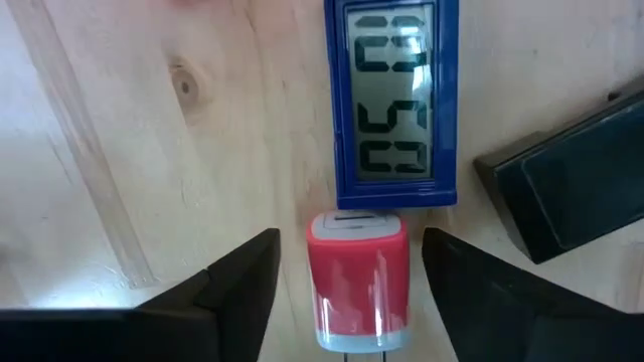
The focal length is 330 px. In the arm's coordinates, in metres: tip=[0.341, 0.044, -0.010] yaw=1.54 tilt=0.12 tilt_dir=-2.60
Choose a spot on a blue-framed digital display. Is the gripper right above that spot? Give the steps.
Blue-framed digital display: pixel (392, 101)
Going straight down, the gripper lands at: (355, 240)
Error right in the picture ~ 0.010 m
Error up in the picture ~ 0.045 m
Picture right, in the arm's axes = (cos(yaw), sin(yaw)) = (cos(1.54), sin(1.54)) = (0.031, 1.000)
Picture up, in the arm's axes = (-sin(yaw), cos(yaw)) = (-1.000, 0.031)
Move = error right * picture right + error up * picture up = 0.010 * (0.031, 1.000) + 0.045 * (-1.000, 0.031) = (-0.045, 0.011) m
New position = tip + move = (0.341, 0.044) + (-0.045, 0.011) = (0.296, 0.055) m
Distance to move = sqrt((-0.045)**2 + 0.011**2) = 0.046 m
Lined up (within 0.02 m)? 0.046 >= 0.02, so no
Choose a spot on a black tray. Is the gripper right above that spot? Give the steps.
Black tray: pixel (574, 181)
Going straight down, the gripper lands at: (355, 240)
Error right in the picture ~ 0.060 m
Error up in the picture ~ 0.024 m
Picture right, in the arm's axes = (cos(yaw), sin(yaw)) = (cos(1.54), sin(1.54)) = (0.031, 1.000)
Picture up, in the arm's axes = (-sin(yaw), cos(yaw)) = (-1.000, 0.031)
Move = error right * picture right + error up * picture up = 0.060 * (0.031, 1.000) + 0.024 * (-1.000, 0.031) = (-0.022, 0.061) m
New position = tip + move = (0.341, 0.044) + (-0.022, 0.061) = (0.319, 0.105) m
Distance to move = sqrt((-0.022)**2 + 0.061**2) = 0.065 m
Lined up (within 0.02 m)? 0.065 >= 0.02, so no
